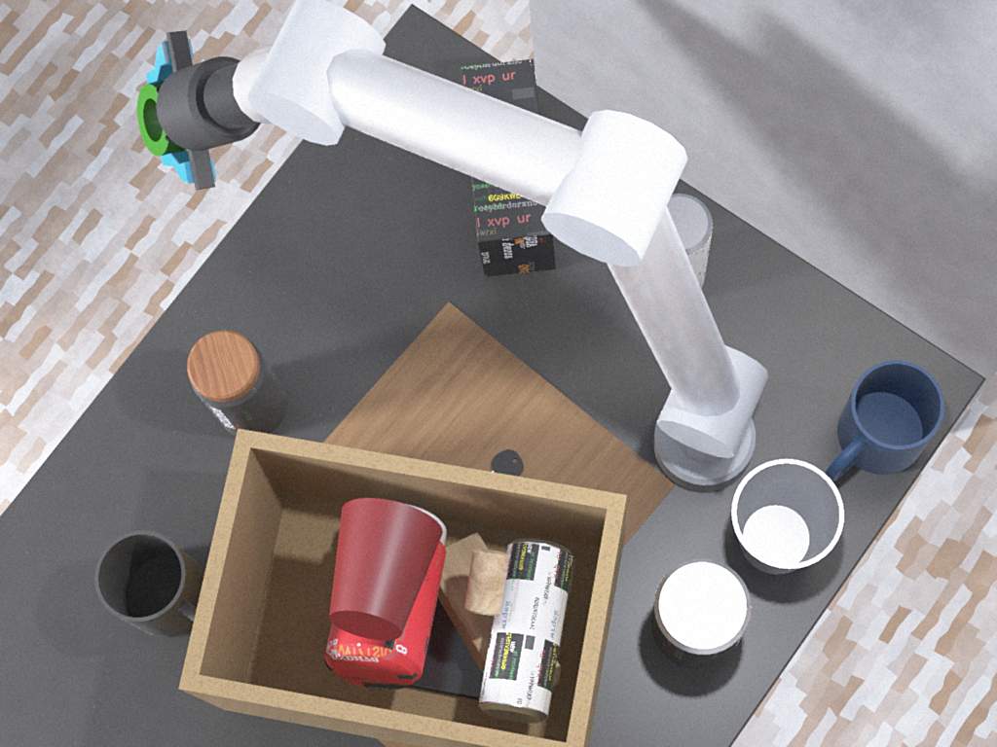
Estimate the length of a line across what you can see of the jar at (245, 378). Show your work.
True size ≈ 5.9 cm
Edge pixels: (205, 405), (268, 364)
Size in pixels = √((268 − 205)² + (405 − 364)²) = 75 px
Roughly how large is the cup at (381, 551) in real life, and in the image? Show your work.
True size ≈ 10.5 cm
Edge pixels: (354, 634), (398, 501)
Size in pixels = √((398 − 354)² + (634 − 501)²) = 140 px
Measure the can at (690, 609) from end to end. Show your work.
True size ≈ 7.2 cm
Edge pixels: (656, 592), (741, 634)
Size in pixels = √((741 − 656)² + (634 − 592)²) = 95 px
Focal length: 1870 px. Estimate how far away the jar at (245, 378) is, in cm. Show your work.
Distance = focal length × true size / size in pixels = 1870 × 5.9 / 75 = 147.1 cm
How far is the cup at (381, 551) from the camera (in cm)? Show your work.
Distance = focal length × true size / size in pixels = 1870 × 10.5 / 140 = 140.2 cm
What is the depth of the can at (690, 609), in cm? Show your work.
Distance = focal length × true size / size in pixels = 1870 × 7.2 / 95 = 141.7 cm
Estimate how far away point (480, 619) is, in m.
1.484
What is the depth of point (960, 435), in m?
2.342
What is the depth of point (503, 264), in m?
1.596
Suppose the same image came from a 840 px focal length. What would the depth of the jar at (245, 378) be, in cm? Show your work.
Distance = focal length × true size / size in pixels = 840 × 5.9 / 75 = 66.1 cm
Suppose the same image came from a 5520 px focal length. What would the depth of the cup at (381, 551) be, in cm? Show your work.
Distance = focal length × true size / size in pixels = 5520 × 10.5 / 140 = 414.0 cm
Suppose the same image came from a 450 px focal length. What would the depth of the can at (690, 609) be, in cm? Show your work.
Distance = focal length × true size / size in pixels = 450 × 7.2 / 95 = 34.1 cm
